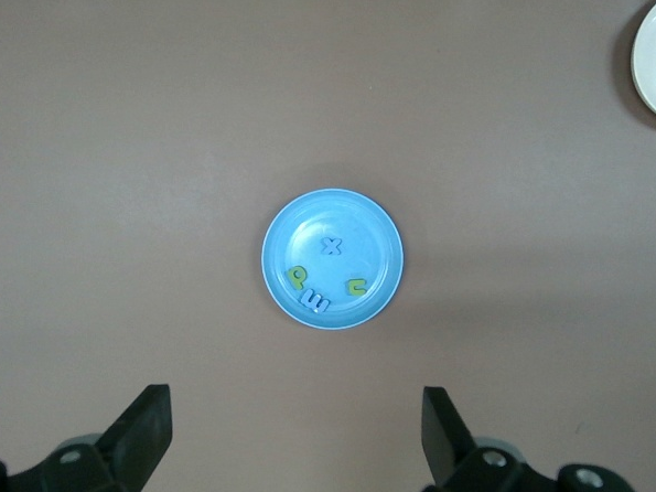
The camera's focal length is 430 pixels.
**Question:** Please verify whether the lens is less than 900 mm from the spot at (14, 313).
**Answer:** Yes.

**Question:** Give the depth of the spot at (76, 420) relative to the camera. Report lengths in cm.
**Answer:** 63.3 cm.

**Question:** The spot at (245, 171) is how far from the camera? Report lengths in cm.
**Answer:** 61.9 cm.

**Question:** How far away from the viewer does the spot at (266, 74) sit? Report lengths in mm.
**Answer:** 613 mm.

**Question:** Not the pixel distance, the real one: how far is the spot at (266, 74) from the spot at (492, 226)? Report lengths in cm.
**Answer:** 39.6 cm.

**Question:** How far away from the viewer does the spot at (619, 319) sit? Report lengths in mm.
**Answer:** 643 mm.

